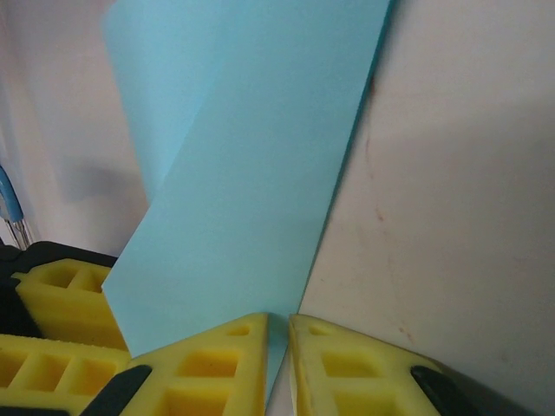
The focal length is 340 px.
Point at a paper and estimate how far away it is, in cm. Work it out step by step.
Pixel: (222, 247)
Edges: (178, 151), (331, 199)
Span in pixels = √((331 − 178)² + (199 − 151)²) = 160 px
Physical span ≈ 3.7 cm
Depth = focal length × physical span / span in pixels = 340 × 3.7 / 160 = 7.9 cm
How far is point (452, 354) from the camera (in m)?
0.062
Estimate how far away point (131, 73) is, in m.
0.104
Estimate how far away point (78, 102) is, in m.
0.141
